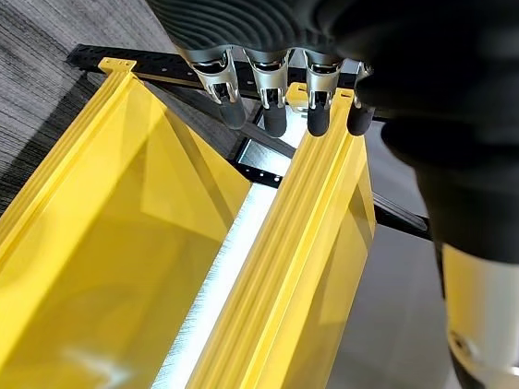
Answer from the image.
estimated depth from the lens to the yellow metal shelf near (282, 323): 9.7 inches
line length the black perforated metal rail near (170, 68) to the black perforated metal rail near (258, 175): 20.8 inches
